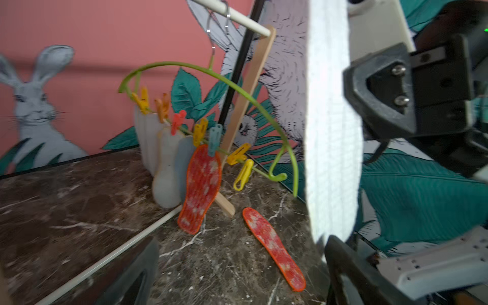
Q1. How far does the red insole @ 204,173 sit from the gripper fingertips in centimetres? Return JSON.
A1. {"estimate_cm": 25.9}

